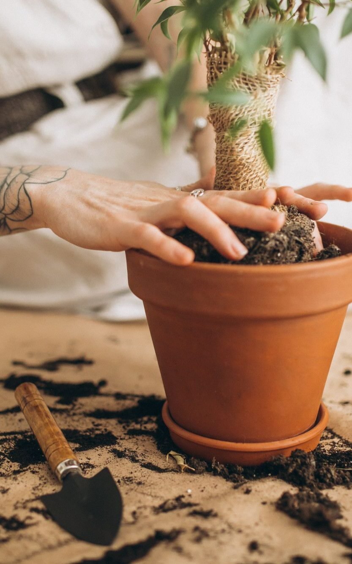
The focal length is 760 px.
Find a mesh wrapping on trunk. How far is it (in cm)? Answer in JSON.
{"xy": [246, 142], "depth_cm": 69.3}
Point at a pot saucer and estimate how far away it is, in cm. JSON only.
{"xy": [244, 449], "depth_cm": 67.1}
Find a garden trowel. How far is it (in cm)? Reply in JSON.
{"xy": [76, 491], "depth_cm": 63.9}
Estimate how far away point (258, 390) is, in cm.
65.7
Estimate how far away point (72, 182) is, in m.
0.775
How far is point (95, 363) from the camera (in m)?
0.936
